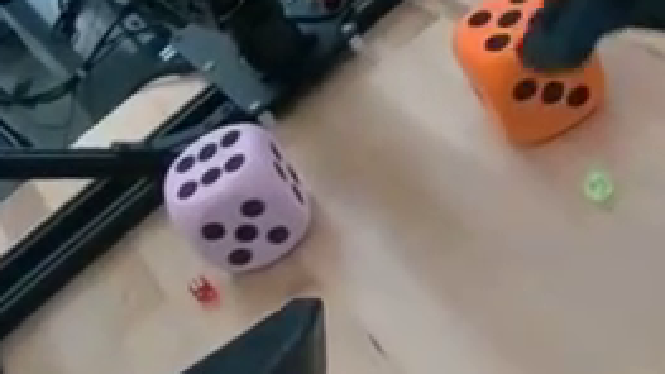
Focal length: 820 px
The depth at pixel (420,64) is 0.70 meters.
Pixel (26,102) sits 2.33 meters from the camera.
Pixel (635,92) and pixel (236,66) sit about 0.37 meters from each other.
Of pixel (236,66) and pixel (635,92), the one nearer the lens is pixel (635,92).
Between pixel (26,102) and pixel (122,221), the distance is 1.74 meters.
